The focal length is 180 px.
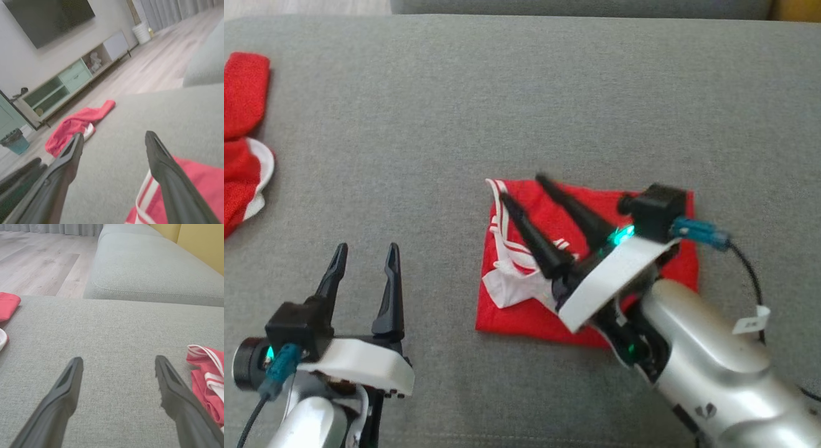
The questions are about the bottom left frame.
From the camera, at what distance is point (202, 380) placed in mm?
200

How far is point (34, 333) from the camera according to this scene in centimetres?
29.0

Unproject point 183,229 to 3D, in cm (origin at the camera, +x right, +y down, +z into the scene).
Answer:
(52.0, -77.3, 132.8)

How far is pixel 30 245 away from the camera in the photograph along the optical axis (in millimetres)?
2499

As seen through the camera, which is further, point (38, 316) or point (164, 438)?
point (38, 316)

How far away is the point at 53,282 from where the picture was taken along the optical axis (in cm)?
148.0

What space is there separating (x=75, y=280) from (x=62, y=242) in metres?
1.618

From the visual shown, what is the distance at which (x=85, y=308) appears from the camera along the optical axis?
37.6 cm

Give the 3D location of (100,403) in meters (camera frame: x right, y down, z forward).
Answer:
(-0.012, 0.073, 0.192)

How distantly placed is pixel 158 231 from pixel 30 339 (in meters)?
2.089

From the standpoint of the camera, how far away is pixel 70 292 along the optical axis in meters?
1.354

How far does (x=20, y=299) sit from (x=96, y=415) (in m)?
0.328

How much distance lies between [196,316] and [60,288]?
1224mm

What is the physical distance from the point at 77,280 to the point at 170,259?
948 mm

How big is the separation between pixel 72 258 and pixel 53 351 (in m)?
2.060

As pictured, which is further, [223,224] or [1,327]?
[223,224]

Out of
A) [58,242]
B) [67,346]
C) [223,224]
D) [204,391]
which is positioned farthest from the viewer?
[58,242]

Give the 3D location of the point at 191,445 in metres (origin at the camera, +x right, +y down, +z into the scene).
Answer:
(0.028, 0.038, 0.060)

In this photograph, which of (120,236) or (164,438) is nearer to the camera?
(164,438)

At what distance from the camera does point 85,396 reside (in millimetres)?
198

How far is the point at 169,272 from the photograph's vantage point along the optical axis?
2.133 ft

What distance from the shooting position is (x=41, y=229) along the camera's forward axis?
132.62 inches

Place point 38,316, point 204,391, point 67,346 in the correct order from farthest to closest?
point 38,316 → point 67,346 → point 204,391
